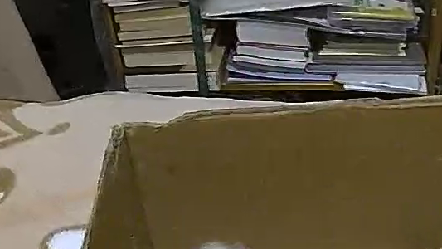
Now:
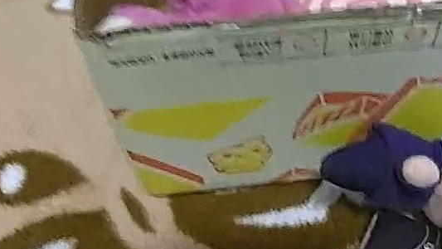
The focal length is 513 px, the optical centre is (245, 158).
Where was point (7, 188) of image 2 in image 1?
out of view
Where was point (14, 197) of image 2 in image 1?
out of view
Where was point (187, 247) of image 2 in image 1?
out of view
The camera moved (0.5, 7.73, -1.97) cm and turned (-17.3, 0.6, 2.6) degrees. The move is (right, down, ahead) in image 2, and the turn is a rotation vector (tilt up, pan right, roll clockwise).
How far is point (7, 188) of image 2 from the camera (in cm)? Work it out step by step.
Same point in image 1: out of view, so can't triangulate
Depth by eye ≈ 25.5 cm
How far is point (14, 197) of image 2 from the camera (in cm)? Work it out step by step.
Same point in image 1: out of view, so can't triangulate
Depth by eye ≈ 25.2 cm
